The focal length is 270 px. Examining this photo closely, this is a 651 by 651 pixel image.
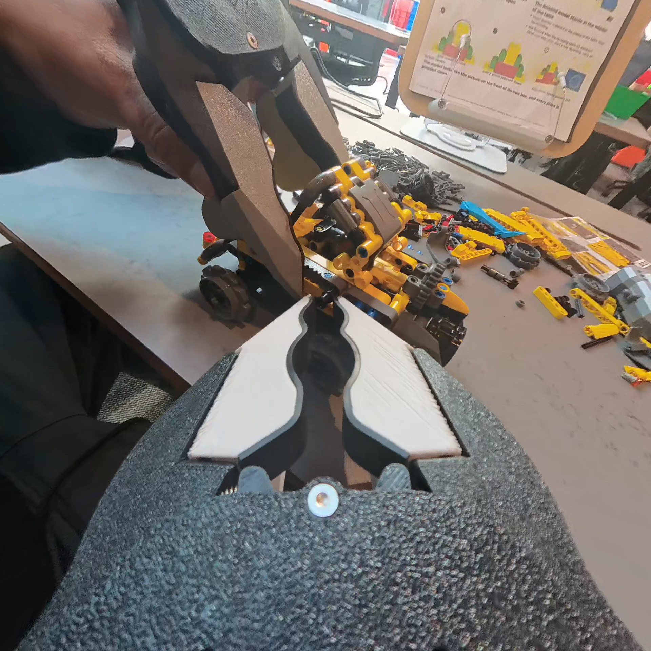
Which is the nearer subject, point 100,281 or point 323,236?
point 323,236

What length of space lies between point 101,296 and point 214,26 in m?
0.162

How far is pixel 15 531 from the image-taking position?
16.9 centimetres

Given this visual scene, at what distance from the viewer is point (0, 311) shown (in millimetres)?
270

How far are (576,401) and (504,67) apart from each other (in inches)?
20.45

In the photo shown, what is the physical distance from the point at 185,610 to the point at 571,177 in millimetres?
2161

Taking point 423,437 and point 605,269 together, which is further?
point 605,269

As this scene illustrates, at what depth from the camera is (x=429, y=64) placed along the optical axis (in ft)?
1.407

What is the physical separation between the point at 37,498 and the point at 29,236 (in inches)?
7.24

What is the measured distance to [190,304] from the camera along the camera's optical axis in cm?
19.2

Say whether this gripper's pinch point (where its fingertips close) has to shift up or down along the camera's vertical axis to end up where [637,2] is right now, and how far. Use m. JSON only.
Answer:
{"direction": "up", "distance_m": 0.459}

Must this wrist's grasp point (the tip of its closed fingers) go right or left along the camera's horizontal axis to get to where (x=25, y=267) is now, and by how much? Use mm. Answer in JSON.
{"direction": "left", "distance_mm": 342}

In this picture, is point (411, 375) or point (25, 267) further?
point (25, 267)

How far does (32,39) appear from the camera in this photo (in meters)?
0.121

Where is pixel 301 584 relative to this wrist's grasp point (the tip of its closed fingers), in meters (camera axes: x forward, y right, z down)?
(-0.111, -0.003, 0.053)

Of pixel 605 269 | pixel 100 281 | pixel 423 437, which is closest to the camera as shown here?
pixel 423 437

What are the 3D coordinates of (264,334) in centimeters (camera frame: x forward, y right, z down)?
(10.4, -2.3, 0.3)

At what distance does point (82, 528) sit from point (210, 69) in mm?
275

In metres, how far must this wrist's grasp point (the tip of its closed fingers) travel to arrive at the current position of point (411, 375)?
0.078

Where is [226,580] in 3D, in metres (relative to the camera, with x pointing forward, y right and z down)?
(0.042, -0.015, 0.039)

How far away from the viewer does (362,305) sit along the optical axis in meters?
0.147

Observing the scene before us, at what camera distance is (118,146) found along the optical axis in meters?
0.275

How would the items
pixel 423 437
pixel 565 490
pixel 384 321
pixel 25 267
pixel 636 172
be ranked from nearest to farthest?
pixel 423 437
pixel 384 321
pixel 565 490
pixel 25 267
pixel 636 172

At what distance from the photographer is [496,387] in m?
0.206

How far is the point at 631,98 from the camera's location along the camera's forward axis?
1350 millimetres

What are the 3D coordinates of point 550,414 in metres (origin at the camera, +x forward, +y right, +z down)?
(0.200, 0.165, 0.065)

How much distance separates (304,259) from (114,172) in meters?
0.256
